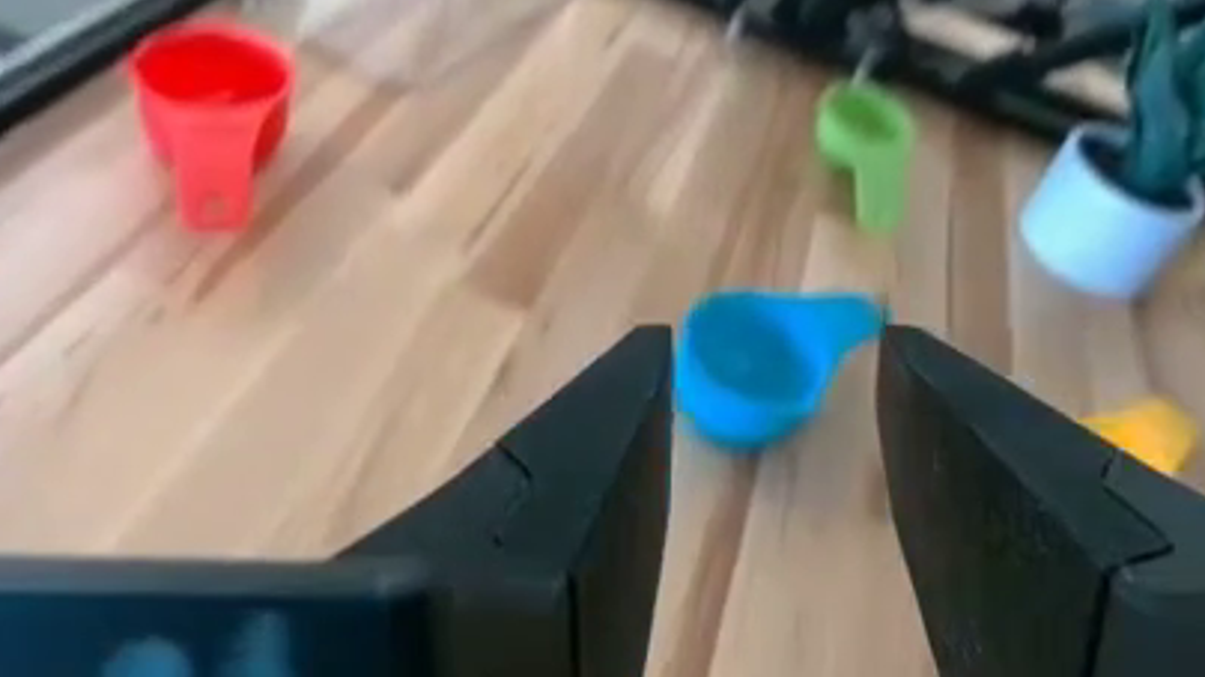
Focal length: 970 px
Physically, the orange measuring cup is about 111 mm in length.
